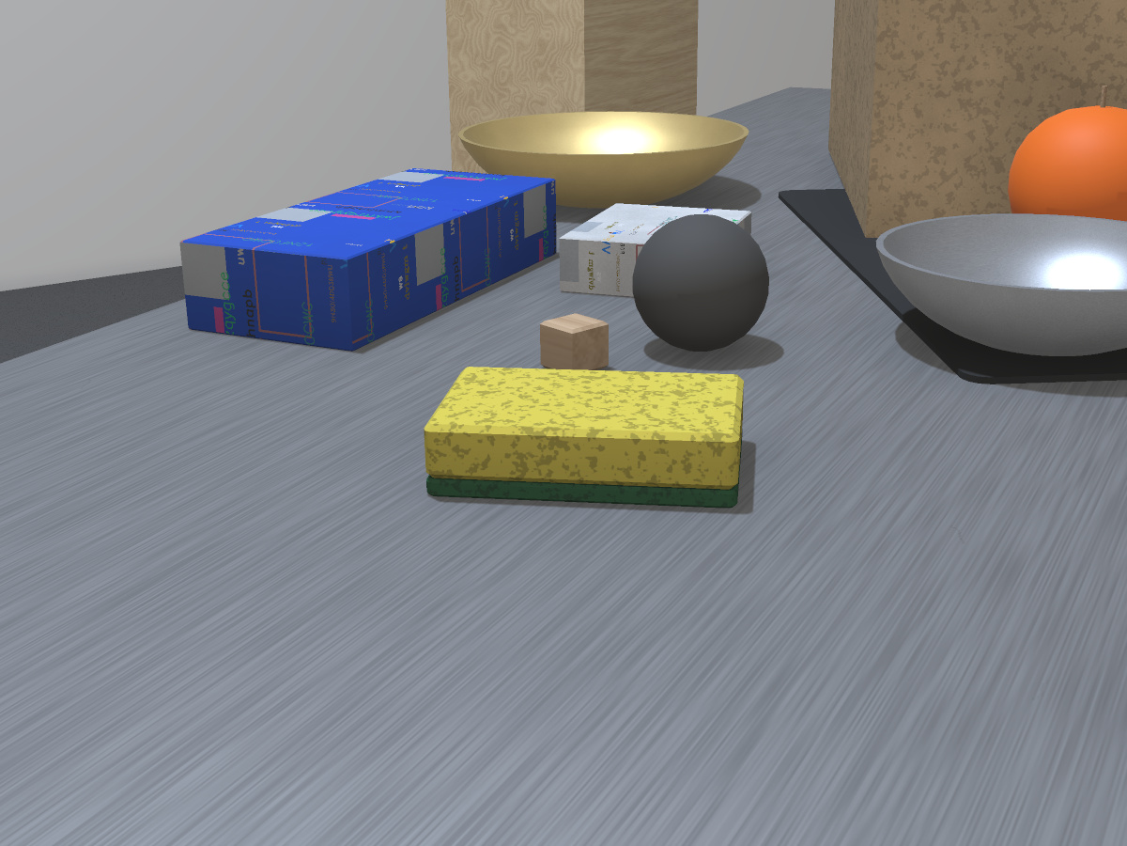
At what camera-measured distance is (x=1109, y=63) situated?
2.540 feet

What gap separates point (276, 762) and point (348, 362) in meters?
0.305

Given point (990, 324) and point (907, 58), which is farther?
point (907, 58)

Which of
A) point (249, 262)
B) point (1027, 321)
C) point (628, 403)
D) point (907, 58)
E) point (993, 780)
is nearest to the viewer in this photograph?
point (993, 780)

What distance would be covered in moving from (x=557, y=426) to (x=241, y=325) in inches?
9.32

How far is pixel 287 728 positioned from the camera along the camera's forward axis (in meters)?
0.349

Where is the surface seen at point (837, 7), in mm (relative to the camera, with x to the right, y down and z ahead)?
(190, -289, 1041)

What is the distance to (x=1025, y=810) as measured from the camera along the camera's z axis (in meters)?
0.314

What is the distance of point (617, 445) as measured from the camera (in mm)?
466

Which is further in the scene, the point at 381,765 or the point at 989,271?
the point at 989,271

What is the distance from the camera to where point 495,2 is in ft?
7.633

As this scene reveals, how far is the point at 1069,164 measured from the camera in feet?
2.348

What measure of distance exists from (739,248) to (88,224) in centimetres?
352.4

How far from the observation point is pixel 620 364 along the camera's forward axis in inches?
24.17

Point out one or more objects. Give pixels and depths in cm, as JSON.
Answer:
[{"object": "bowl", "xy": [1016, 262], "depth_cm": 68.4}]

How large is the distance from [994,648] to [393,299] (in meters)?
0.352

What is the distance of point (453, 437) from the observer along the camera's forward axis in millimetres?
473

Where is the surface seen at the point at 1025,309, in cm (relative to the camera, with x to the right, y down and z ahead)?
(17.5, -4.3, 56.9)
